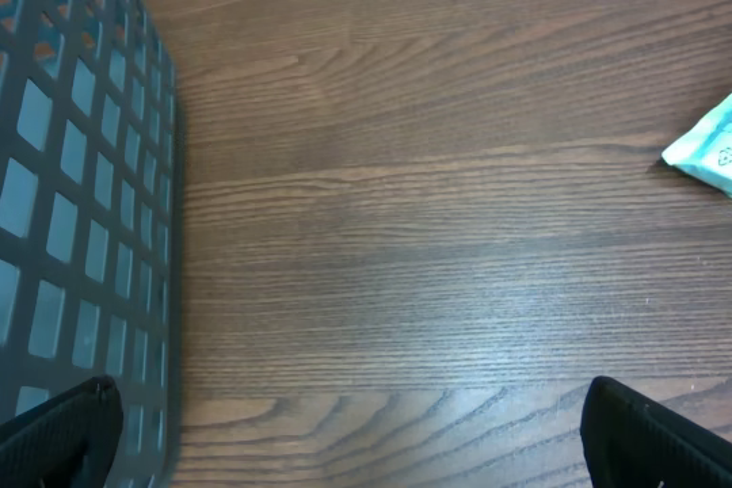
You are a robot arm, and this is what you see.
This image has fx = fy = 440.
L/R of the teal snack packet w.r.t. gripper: right
